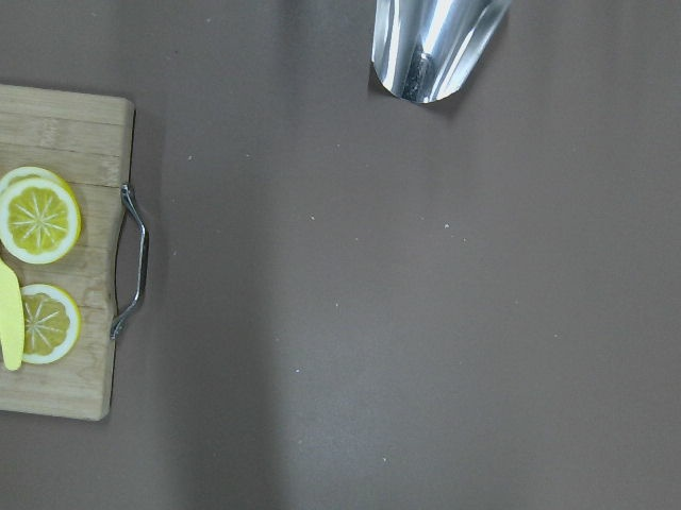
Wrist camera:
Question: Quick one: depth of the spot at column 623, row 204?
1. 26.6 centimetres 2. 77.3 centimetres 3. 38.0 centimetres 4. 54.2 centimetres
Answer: 3

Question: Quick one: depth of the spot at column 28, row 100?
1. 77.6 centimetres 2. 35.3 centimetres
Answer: 2

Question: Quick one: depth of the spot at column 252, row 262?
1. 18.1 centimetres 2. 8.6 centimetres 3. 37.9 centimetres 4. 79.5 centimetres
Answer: 3

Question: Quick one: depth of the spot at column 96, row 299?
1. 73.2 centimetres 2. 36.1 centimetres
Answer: 2

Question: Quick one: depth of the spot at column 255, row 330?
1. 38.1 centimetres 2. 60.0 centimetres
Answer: 1

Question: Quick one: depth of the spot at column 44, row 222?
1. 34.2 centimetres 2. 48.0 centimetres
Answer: 1

